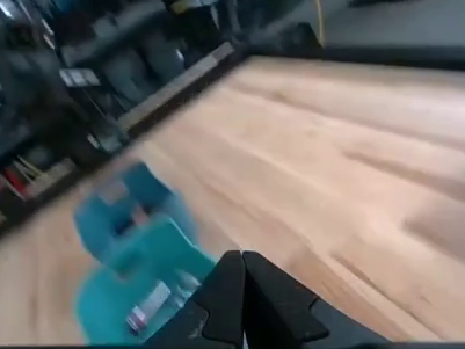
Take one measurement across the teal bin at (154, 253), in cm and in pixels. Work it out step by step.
Real size ≈ 10.9 cm
Edge pixels: (88, 336), (184, 237)
Size in pixels = √((184 - 88)² + (336 - 237)²) = 138 px
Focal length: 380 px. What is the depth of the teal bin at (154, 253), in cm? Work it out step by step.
Depth = focal length × real size / size in pixels = 380 × 10.9 / 138 = 30.0 cm
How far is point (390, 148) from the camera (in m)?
0.336
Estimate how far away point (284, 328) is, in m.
0.064
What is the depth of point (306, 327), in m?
0.063
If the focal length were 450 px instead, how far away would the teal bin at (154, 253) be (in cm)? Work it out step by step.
Depth = focal length × real size / size in pixels = 450 × 10.9 / 138 = 35.5 cm
